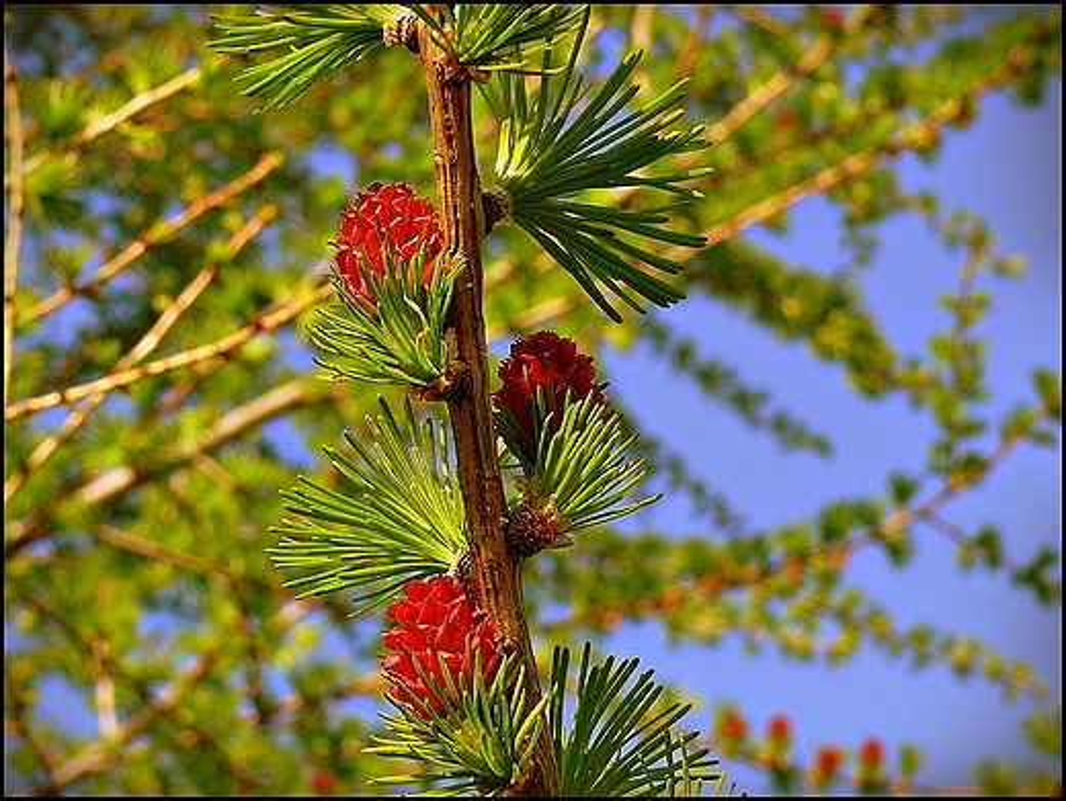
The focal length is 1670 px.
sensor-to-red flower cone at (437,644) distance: 14.5 cm
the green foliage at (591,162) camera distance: 15.9 cm
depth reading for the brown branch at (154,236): 27.6 cm
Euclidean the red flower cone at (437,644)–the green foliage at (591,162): 4.8 cm
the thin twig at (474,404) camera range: 15.1 cm
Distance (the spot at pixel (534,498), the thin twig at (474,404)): 1.2 cm
